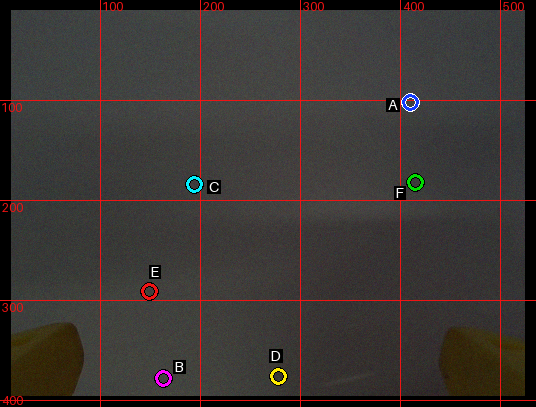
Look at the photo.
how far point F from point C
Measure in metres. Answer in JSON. {"estimate_m": 0.208}
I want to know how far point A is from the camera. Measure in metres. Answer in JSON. {"estimate_m": 0.377}
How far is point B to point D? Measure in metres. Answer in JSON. {"estimate_m": 0.073}
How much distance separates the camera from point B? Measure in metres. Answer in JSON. {"estimate_m": 0.206}
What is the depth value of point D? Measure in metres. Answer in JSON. {"estimate_m": 0.230}
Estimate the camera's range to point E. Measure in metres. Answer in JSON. {"estimate_m": 0.220}
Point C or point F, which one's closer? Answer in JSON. {"estimate": "point C"}
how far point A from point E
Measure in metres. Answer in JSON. {"estimate_m": 0.315}
